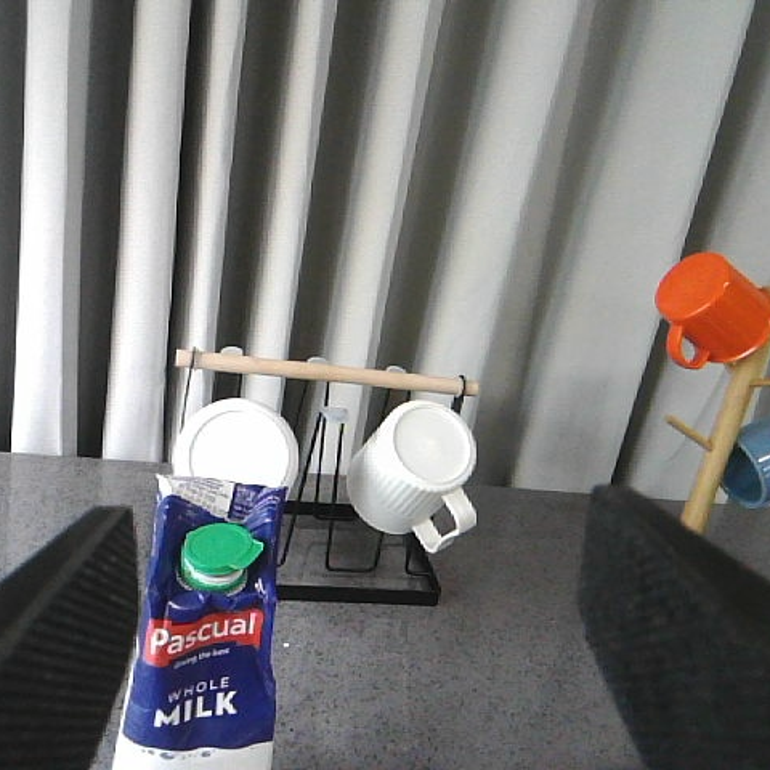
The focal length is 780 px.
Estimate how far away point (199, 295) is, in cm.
73.1
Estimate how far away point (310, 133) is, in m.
0.702
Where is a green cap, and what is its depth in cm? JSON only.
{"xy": [218, 552], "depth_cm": 34.7}
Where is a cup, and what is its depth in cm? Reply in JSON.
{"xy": [411, 469], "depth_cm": 58.7}
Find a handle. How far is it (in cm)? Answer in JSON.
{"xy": [457, 504], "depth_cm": 59.2}
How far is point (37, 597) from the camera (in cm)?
8.2
